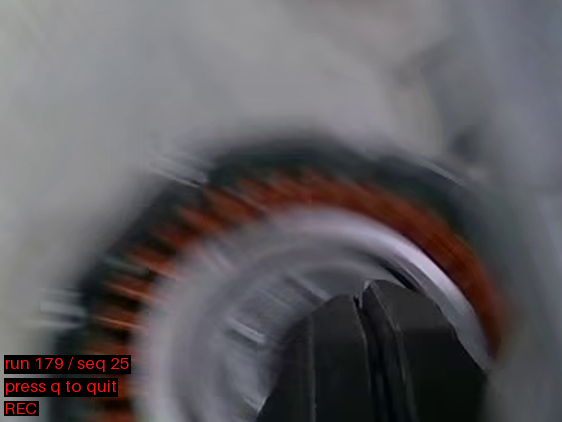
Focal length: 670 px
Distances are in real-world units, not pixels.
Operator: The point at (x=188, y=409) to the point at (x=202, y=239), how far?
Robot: My estimate is 2.7 cm.
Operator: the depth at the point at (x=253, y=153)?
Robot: Close to 12.0 cm.
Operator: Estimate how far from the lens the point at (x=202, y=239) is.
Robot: About 11.1 cm.
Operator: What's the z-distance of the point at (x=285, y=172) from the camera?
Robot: Approximately 11.6 cm.
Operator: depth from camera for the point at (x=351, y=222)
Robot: About 11.1 cm.
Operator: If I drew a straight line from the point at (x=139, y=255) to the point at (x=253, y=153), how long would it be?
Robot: Just about 2.7 cm.
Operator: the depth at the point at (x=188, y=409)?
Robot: Close to 10.2 cm.
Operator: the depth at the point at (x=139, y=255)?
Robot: The depth is 11.3 cm.
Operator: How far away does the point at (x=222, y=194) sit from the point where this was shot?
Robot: Around 11.5 cm.
